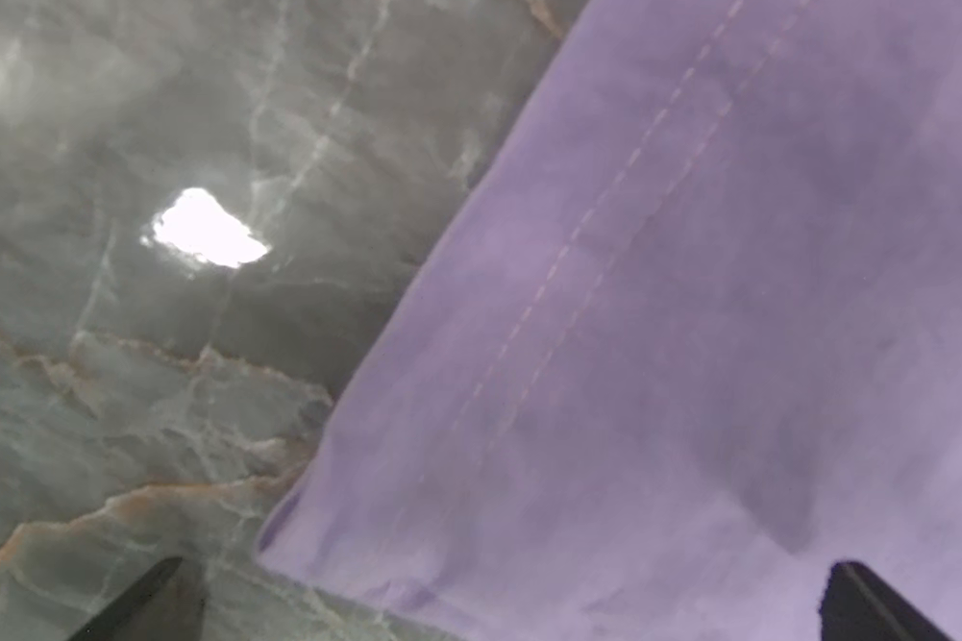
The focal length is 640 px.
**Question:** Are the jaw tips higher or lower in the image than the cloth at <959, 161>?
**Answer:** Lower.

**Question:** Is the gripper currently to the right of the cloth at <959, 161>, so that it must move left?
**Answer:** No.

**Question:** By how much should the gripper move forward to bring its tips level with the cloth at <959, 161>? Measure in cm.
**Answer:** 2.2 cm.

